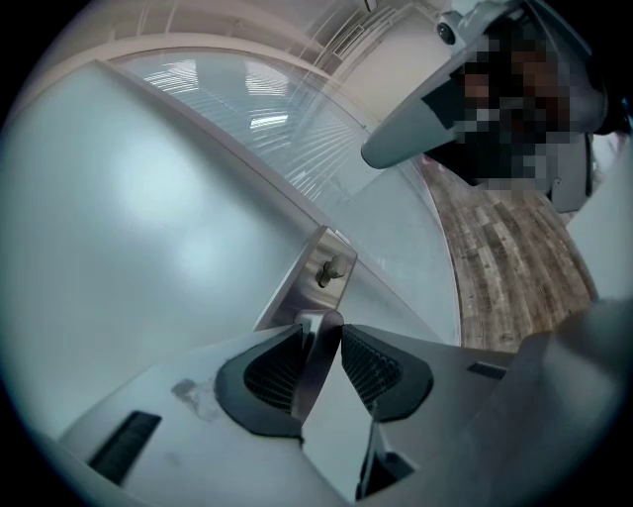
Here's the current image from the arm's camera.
What is the depth value of the spot at (216, 162)? Report lengths in mm.
181
farther from camera: the spot at (211, 282) than the spot at (250, 246)? True or false?
false
distance the spot at (250, 246) and the spot at (217, 180)
Report lengths in mm.
110
Which is nearer to us in this shot, the spot at (449, 276) or the spot at (217, 180)?
spot at (217, 180)
